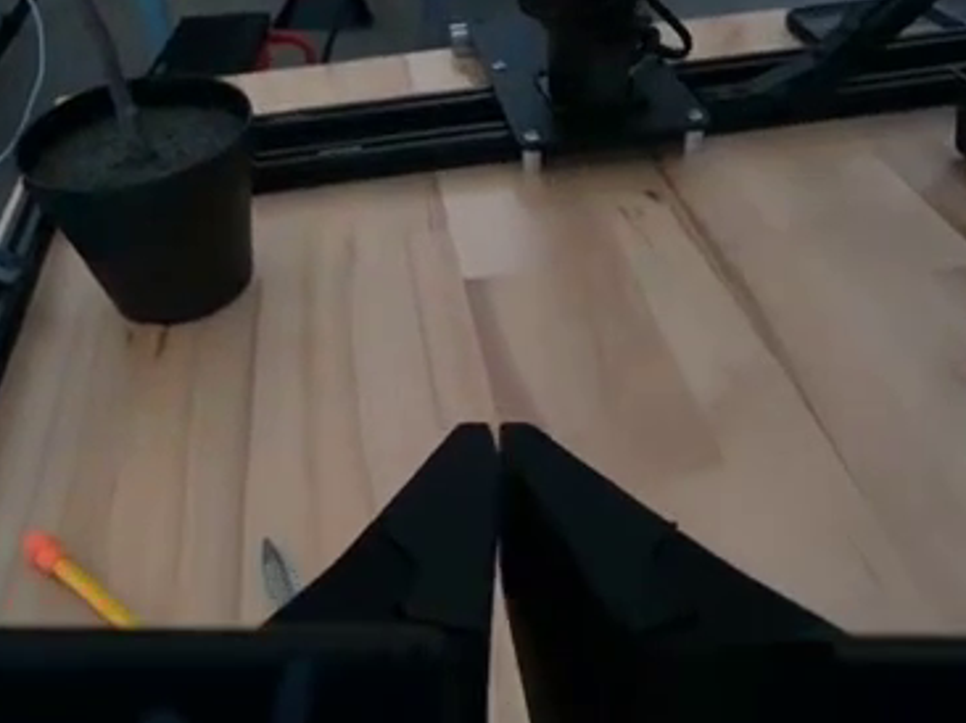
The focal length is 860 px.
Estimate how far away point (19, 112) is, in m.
2.628
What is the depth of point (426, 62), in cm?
68.7
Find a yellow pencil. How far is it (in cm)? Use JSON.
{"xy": [46, 555], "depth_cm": 34.9}
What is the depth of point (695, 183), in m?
0.533
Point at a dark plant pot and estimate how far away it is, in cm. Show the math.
Position in the image: (157, 230)
Endpoints: (41, 203), (250, 200)
Apparent size = sqrt((250 - 41)**2 + (203 - 200)**2) = 209 px
Physical size ~ 10.0 cm
Depth = focal length * physical size / apparent size = 860 * 10.0 / 209 = 41.1 cm
